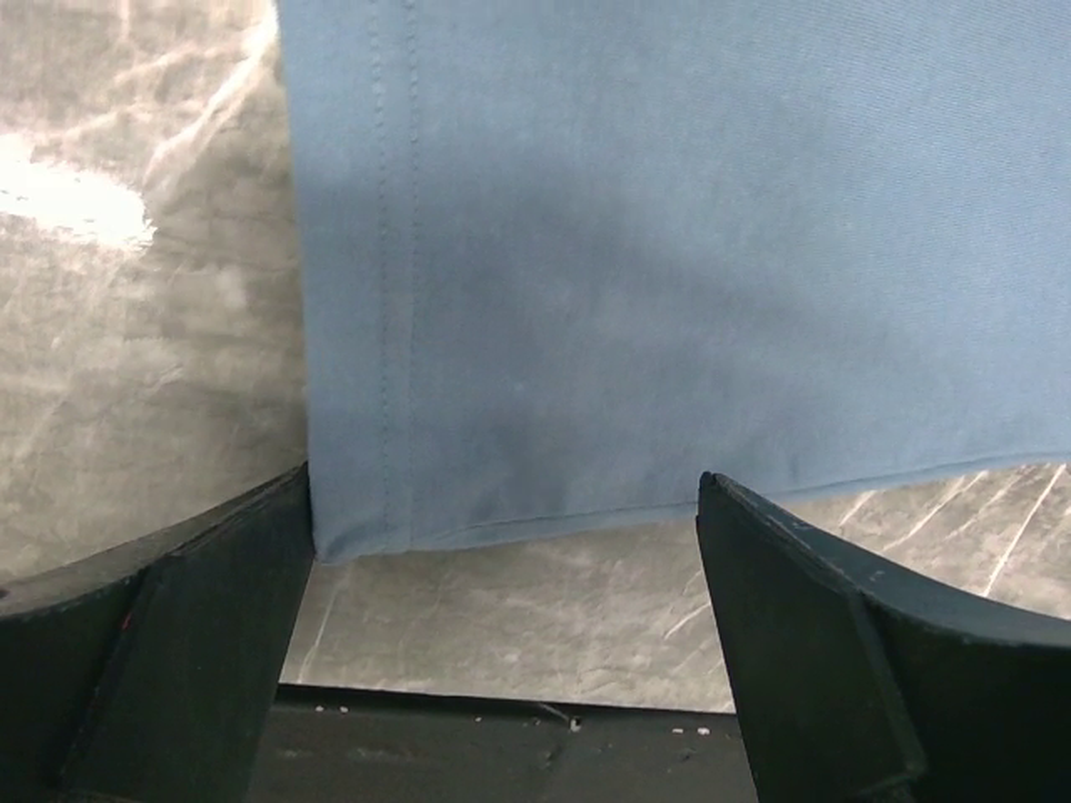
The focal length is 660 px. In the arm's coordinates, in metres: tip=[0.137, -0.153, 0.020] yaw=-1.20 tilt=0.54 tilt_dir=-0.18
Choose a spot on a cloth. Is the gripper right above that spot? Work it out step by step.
Cloth: at (630, 246)
Spot straight below the gripper: (492, 454)
Offset right in the image ~ 0.032 m
Offset up in the image ~ 0.050 m
Image right, in the arm's axes = (cos(yaw), sin(yaw)) = (cos(-1.20), sin(-1.20)) = (0.362, -0.932)
Image up, in the arm's axes = (-sin(yaw), cos(yaw)) = (0.932, 0.362)
Move = offset right * image right + offset up * image up = 0.032 * (0.362, -0.932) + 0.050 * (0.932, 0.362) = (0.058, -0.012) m
Target = tip + move = (0.137, -0.153) + (0.058, -0.012) = (0.195, -0.165) m
Distance to move = sqrt(0.058**2 + (-0.012)**2) = 0.059 m
Lined up (within 0.02 m)? 0.059 >= 0.02, so no
